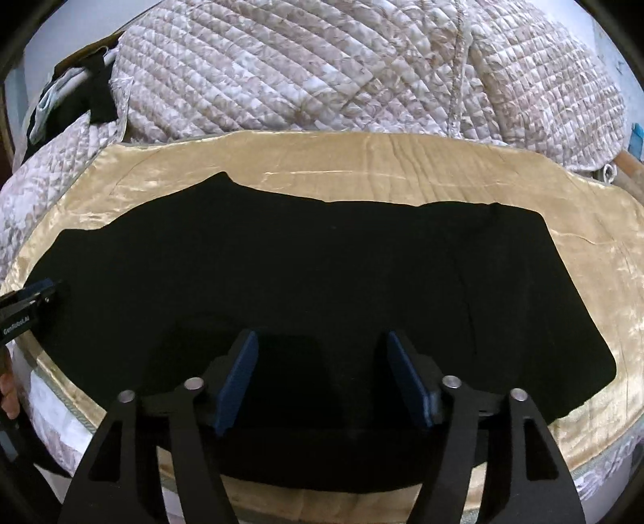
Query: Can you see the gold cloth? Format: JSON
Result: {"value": true}
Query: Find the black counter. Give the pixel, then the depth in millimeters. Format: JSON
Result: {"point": null, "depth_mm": null}
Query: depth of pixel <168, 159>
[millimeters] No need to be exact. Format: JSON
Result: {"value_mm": 372}
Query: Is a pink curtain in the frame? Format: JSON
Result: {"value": false}
